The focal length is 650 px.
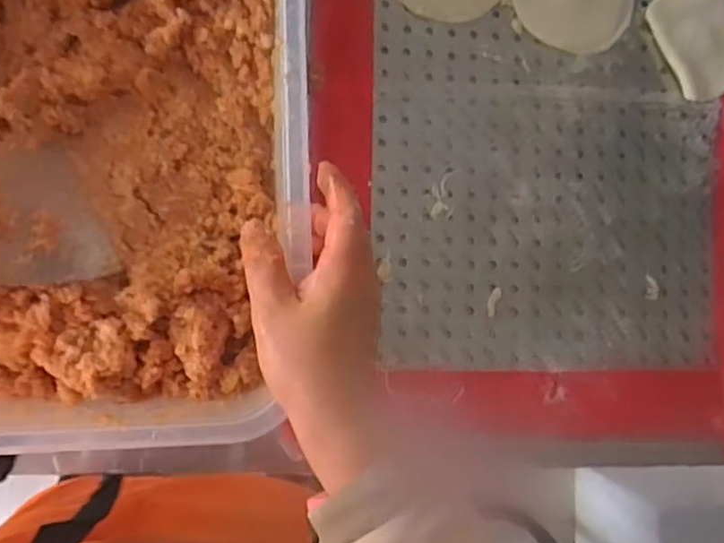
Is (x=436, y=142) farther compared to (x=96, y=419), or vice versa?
(x=436, y=142)

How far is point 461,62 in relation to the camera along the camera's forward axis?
0.48 metres

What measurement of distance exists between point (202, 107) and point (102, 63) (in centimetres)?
6.4

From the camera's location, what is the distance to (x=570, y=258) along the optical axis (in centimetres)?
48.3

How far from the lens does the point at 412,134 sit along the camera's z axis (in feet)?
1.56

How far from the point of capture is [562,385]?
47.1 cm

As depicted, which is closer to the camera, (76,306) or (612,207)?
(76,306)

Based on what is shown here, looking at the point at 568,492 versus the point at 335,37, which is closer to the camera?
the point at 335,37

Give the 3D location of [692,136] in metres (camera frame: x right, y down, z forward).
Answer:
(0.254, -0.104, 0.491)

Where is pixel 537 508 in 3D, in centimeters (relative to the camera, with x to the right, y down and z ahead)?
(34.8, 47.0, 128.3)

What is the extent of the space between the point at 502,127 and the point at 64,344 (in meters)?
0.33

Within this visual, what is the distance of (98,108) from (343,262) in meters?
0.20

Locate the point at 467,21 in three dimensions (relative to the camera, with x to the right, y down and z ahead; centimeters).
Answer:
(7.9, -18.7, 48.2)

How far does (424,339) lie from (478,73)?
0.20 metres

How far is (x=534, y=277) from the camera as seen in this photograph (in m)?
0.48

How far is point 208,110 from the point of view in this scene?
1.392ft

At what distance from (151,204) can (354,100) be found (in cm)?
16.1

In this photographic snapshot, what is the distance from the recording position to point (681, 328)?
0.49m

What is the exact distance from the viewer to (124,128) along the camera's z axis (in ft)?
1.37

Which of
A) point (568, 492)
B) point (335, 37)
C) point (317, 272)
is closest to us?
point (317, 272)

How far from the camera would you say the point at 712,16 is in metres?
0.48

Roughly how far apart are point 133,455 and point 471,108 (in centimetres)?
34.4

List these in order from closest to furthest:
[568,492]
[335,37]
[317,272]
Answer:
[317,272] → [335,37] → [568,492]
